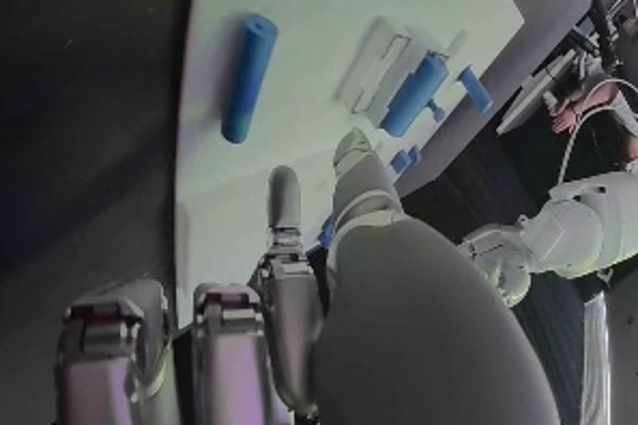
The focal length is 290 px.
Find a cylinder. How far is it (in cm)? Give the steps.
Location: (245, 76)
Endpoints: (236, 141), (262, 17)
Span in pixels = √((262 − 236)² + (141 − 17)²) = 127 px
Real span ≈ 4.7 cm
Depth = focal length × real span / span in pixels = 290 × 4.7 / 127 = 10.7 cm
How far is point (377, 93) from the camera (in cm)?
18.8
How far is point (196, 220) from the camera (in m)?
0.18
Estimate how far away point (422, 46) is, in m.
0.16
